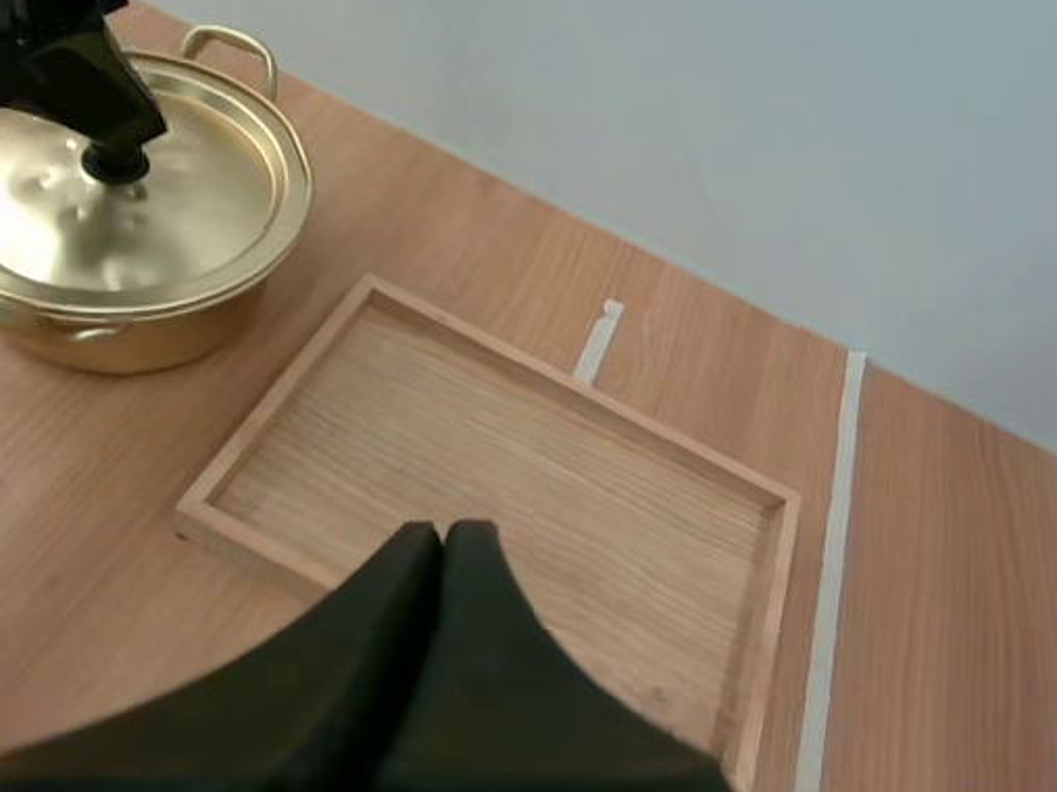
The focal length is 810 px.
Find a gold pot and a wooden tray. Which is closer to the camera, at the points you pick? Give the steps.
Gold pot: pixel (105, 278), depth ≈ 32.6 cm
Wooden tray: pixel (647, 542), depth ≈ 39.8 cm
Comparison: 32.6 < 39.8
Closer to the camera: gold pot
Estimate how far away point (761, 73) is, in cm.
43.4
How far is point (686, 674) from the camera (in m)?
0.362
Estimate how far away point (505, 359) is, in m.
0.426
